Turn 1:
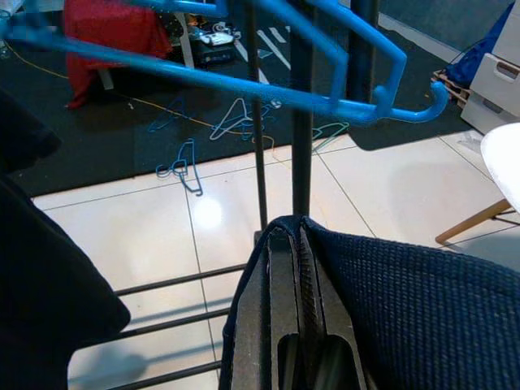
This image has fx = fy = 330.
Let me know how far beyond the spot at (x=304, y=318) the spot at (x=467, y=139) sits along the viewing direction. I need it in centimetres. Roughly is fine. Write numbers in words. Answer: one hundred nineteen centimetres
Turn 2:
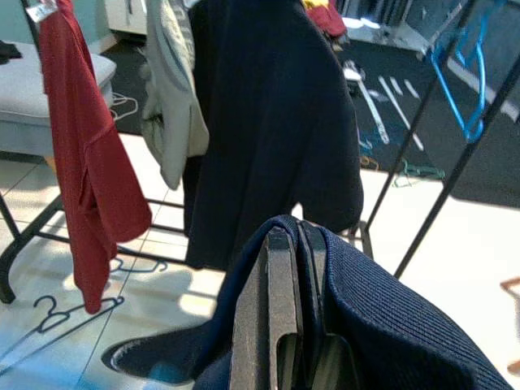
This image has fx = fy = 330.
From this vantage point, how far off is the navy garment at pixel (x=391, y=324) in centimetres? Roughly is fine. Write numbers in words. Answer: six centimetres
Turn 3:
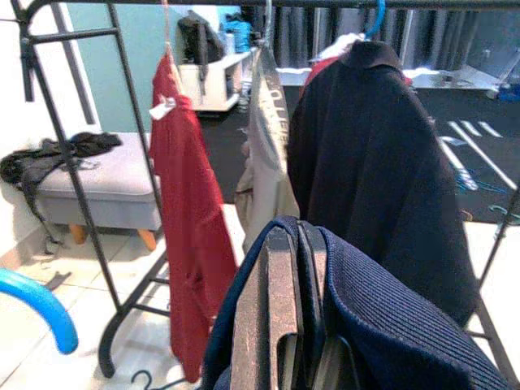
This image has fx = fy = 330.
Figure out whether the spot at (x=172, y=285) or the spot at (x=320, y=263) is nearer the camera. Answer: the spot at (x=320, y=263)
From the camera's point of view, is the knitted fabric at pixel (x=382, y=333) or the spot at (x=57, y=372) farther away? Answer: the spot at (x=57, y=372)
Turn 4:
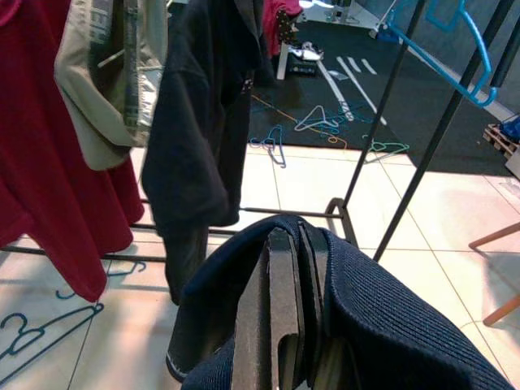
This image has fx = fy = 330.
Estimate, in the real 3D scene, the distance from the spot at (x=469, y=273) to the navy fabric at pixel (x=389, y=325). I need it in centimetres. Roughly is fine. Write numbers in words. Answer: one hundred twenty centimetres
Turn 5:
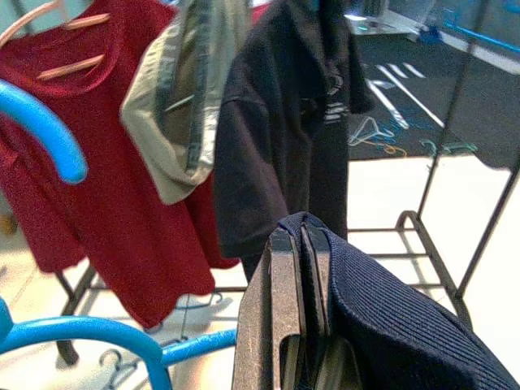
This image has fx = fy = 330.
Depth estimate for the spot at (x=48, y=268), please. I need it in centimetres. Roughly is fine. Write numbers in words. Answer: fifty-nine centimetres
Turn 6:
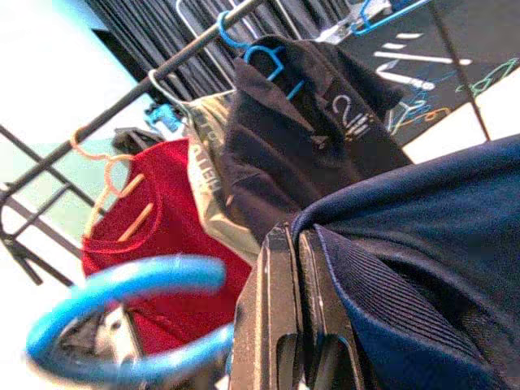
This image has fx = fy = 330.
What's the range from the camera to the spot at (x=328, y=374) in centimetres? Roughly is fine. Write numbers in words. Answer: six centimetres
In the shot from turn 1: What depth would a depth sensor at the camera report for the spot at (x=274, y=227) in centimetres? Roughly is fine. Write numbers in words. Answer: ten centimetres
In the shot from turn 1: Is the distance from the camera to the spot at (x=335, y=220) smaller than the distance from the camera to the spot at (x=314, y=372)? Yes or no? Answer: no
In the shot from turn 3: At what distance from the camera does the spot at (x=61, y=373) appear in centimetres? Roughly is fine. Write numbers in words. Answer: eighty-nine centimetres
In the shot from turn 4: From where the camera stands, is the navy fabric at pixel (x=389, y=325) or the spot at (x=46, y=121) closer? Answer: the navy fabric at pixel (x=389, y=325)
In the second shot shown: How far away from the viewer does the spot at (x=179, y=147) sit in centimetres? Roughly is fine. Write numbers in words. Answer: fifty centimetres
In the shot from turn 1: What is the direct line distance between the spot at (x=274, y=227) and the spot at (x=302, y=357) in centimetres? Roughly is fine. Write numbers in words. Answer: four centimetres
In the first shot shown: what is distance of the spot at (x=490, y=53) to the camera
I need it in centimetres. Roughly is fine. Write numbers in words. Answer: one hundred twenty-seven centimetres
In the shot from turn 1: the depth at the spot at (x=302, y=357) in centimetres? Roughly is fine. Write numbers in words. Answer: seven centimetres
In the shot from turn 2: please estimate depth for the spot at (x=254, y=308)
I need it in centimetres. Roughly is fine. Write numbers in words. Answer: seven centimetres
